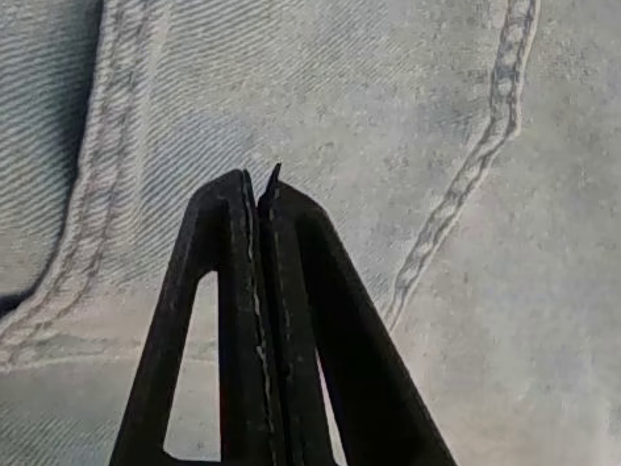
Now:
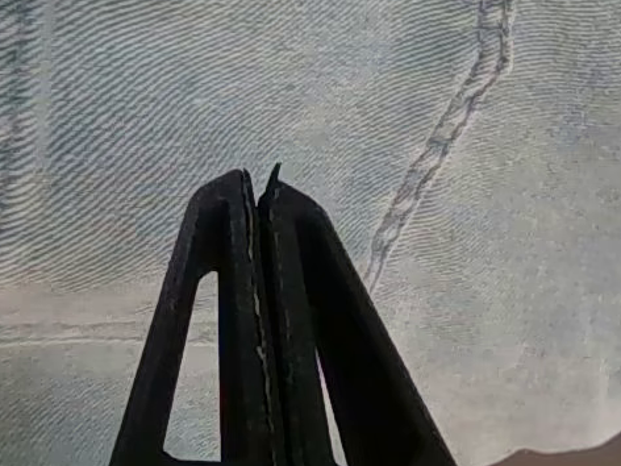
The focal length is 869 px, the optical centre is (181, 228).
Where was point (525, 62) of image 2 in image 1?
[532, 126]
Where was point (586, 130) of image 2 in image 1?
[586, 187]
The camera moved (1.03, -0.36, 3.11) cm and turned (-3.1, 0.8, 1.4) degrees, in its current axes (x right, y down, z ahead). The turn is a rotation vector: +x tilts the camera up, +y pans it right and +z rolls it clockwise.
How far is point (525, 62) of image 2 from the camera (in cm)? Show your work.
Match in image 1: (532, 126)
Lens distortion: small
Without the rotation = (532, 126) rotated by (3.1, -0.8, -1.4) degrees = (518, 70)
Disparity in y = 70 - 62 = 8 px, too small to triangulate
Depth ≈ 20.3 cm
